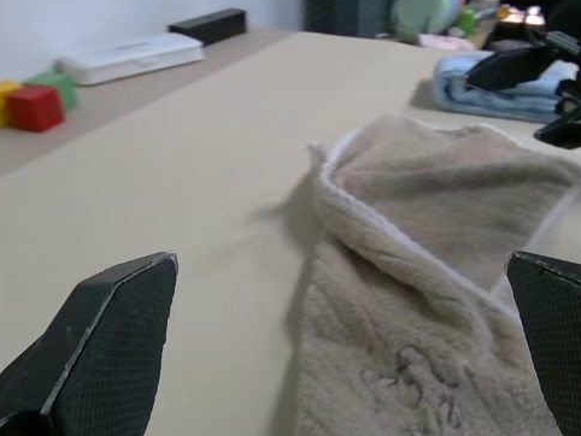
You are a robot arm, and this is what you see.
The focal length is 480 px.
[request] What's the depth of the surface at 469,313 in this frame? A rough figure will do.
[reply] approximately 26 centimeters
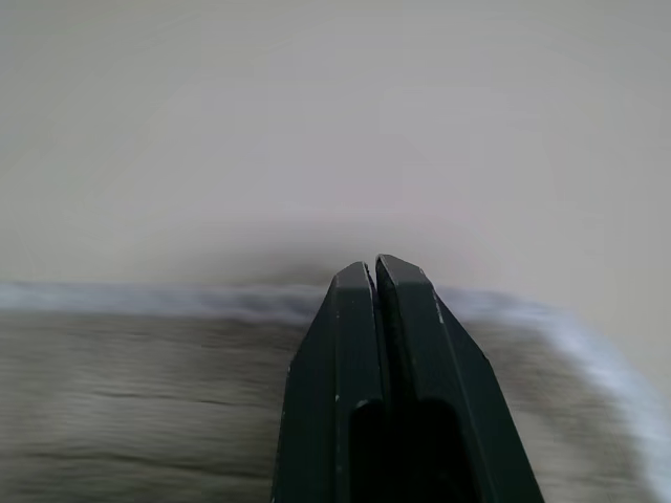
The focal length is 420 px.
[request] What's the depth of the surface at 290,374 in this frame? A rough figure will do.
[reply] approximately 6 centimeters
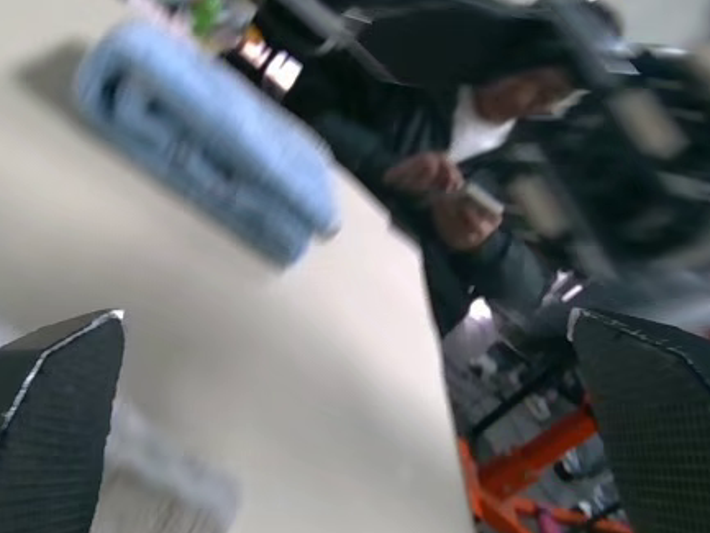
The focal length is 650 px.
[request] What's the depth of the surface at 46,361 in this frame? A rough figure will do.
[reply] approximately 7 centimeters
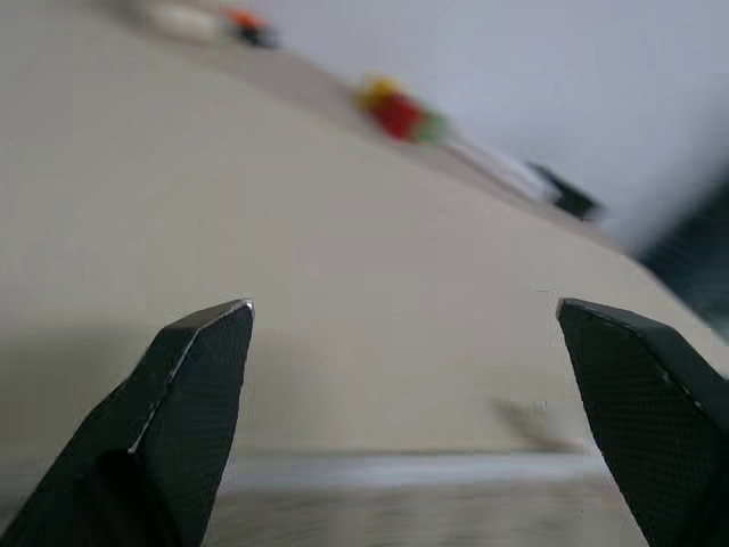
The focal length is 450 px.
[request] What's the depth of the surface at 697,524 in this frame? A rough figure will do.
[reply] approximately 6 centimeters
